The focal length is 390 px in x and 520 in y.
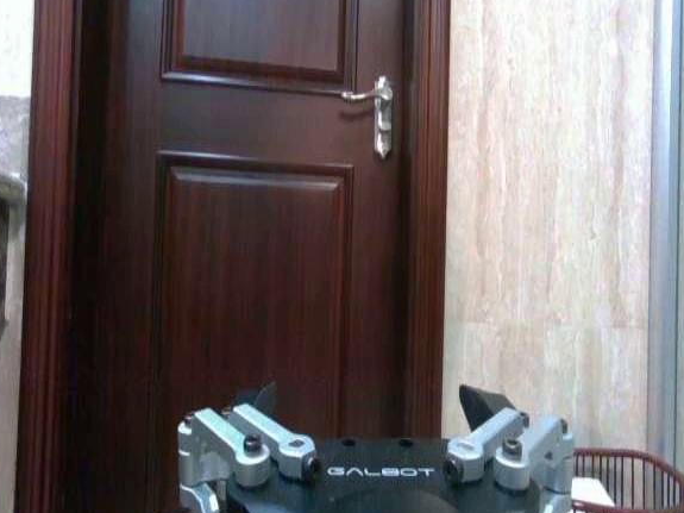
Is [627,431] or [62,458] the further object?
[627,431]

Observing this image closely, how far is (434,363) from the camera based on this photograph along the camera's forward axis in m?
0.796

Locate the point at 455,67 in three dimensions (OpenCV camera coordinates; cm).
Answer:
(25.4, -31.6, 85.4)

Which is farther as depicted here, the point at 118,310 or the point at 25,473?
the point at 118,310

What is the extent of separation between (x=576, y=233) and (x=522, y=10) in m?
0.403

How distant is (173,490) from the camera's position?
33.29 inches

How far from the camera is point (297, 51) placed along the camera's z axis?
924mm

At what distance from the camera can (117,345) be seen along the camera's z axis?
33.69 inches

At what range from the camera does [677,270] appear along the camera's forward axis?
82.6 cm

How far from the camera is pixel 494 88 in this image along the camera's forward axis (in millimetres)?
860

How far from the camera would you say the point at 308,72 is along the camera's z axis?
0.924m

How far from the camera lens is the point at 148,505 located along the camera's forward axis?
857 mm

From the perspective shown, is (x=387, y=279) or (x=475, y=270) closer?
(x=475, y=270)

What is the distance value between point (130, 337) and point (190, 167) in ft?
1.032

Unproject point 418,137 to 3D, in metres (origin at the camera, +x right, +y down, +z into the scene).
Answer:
(0.169, -0.194, 0.837)

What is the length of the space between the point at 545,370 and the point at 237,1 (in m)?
0.947

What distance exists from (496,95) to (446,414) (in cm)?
54.1

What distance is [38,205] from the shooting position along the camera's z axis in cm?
73.9

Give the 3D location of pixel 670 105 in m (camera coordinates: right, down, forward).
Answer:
(0.752, -0.259, 0.861)

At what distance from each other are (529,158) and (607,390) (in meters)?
0.429

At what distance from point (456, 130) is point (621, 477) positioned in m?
0.674
